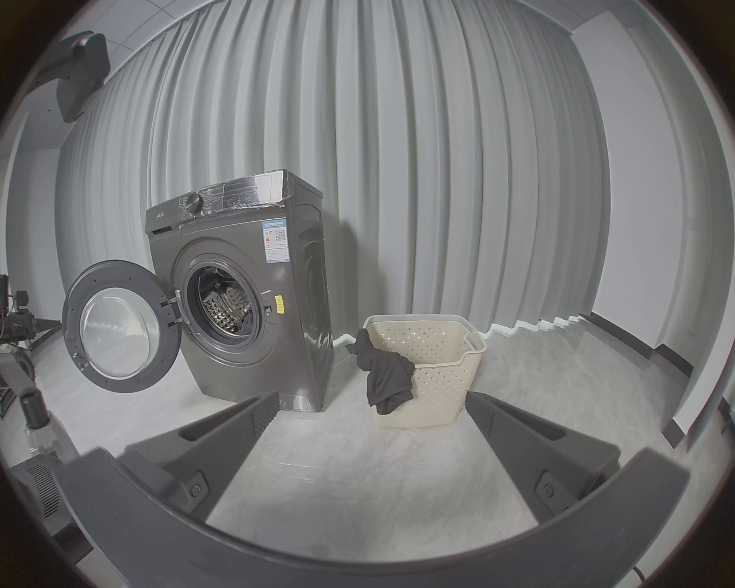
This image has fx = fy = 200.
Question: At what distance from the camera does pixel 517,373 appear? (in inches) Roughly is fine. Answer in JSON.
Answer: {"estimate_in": 34}

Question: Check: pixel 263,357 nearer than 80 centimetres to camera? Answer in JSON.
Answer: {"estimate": true}

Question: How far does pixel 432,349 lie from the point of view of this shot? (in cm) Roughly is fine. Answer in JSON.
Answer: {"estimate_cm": 79}

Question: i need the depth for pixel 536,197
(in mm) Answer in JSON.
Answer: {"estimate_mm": 907}

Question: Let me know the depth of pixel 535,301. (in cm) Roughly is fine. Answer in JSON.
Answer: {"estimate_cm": 118}

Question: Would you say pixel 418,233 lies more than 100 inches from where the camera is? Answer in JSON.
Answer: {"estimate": false}

